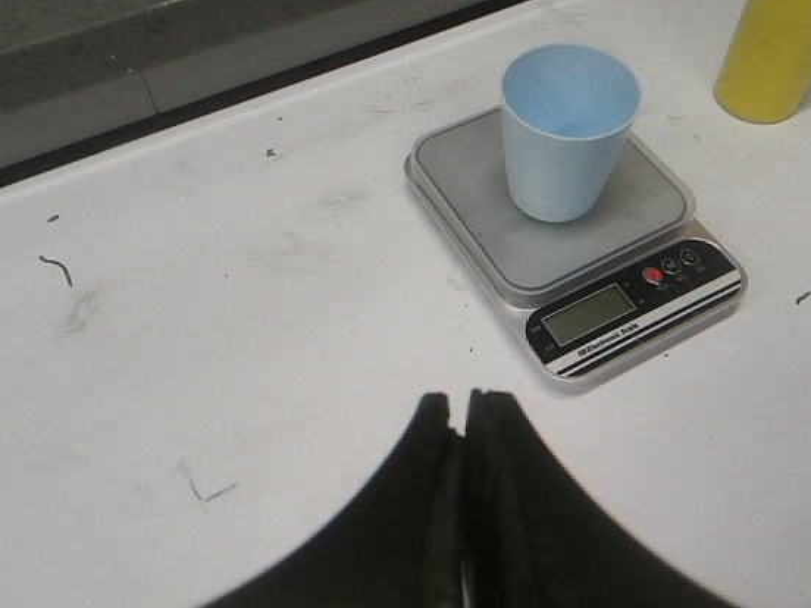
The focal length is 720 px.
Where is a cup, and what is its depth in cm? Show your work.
Position in the image: (569, 94)
Edge pixels: (570, 44), (570, 219)
Size in pixels = 219 − 44 = 175 px
Real size ≈ 9.9 cm
Distance = focal length × real size / size in pixels = 720 × 9.9 / 175 = 40.7 cm
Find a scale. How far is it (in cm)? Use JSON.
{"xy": [595, 292], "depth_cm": 42.9}
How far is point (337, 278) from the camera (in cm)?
45.8
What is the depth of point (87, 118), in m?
0.498
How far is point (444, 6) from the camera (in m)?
0.599
